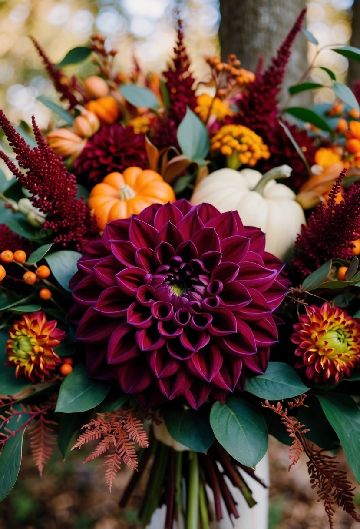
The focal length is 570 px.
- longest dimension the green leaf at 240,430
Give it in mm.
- I make the green leaf at 240,430 about 51 millimeters.
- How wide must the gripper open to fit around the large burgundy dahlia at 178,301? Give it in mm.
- Best guess: 147 millimeters.
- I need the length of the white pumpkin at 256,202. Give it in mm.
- It's about 90 millimeters long.
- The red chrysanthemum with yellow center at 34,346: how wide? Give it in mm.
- That'd be about 52 millimeters.
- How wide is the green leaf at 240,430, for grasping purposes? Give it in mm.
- That'd be about 36 millimeters.
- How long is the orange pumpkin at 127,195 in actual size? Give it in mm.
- Roughly 72 millimeters at its longest.
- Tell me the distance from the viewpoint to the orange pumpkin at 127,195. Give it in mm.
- The depth is 495 millimeters.
